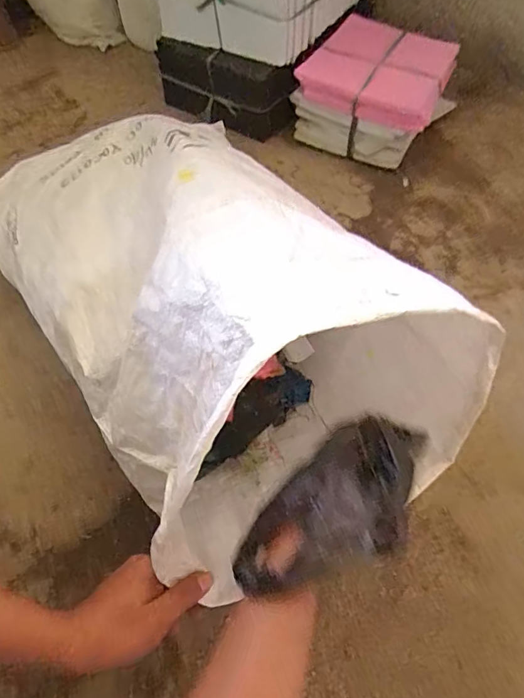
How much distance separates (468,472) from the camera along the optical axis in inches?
25.31

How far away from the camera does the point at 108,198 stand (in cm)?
57.1

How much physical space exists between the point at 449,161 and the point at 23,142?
0.894m

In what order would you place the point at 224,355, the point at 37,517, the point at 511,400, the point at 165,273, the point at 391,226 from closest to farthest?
1. the point at 224,355
2. the point at 165,273
3. the point at 37,517
4. the point at 511,400
5. the point at 391,226

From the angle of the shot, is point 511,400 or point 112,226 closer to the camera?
point 112,226

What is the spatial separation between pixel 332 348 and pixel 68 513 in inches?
15.58

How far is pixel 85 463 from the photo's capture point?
1.953 ft

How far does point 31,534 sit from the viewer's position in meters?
0.559

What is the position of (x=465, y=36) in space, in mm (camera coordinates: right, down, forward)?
(444, -683, 1072)

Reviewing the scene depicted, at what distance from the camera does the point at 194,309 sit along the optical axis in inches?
14.55

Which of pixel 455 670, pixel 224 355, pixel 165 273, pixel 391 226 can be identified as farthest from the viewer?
pixel 391 226

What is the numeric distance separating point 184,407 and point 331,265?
0.181 meters

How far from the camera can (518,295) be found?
0.795 metres

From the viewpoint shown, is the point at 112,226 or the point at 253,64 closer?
the point at 112,226

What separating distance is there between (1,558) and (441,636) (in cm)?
51.0

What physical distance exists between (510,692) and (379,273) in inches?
18.08

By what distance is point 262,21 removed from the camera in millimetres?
868

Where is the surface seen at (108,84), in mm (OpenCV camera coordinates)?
(-394, -672, 1209)

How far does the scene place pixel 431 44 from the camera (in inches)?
38.32

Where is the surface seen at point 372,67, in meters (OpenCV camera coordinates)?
(0.209, -0.536, 0.927)

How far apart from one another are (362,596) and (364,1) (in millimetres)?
1186

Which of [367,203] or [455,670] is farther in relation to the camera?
[367,203]

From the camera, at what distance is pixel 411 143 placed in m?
0.974
